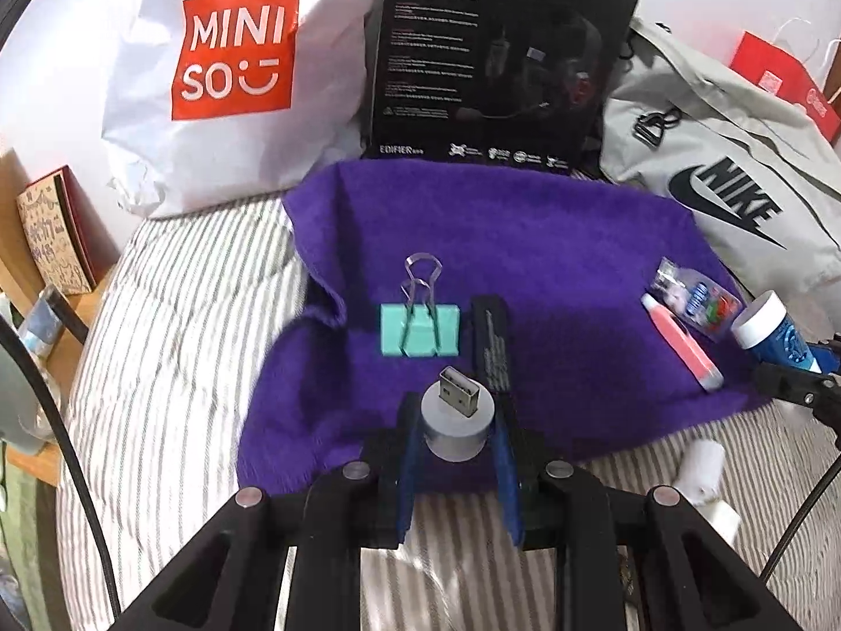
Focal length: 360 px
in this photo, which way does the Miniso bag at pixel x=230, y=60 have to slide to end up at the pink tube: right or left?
right
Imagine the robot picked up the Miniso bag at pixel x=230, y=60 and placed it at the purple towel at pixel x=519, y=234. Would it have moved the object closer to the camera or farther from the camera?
farther
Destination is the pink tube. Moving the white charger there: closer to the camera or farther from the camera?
farther
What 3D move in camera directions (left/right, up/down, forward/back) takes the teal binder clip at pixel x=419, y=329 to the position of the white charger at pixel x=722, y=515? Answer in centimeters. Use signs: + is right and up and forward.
+17.2, -10.7, -5.2
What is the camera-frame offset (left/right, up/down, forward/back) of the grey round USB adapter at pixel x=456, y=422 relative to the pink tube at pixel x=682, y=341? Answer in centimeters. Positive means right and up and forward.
-16.2, -1.2, -11.3
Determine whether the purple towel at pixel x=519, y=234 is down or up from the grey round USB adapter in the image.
up
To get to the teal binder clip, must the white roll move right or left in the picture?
left
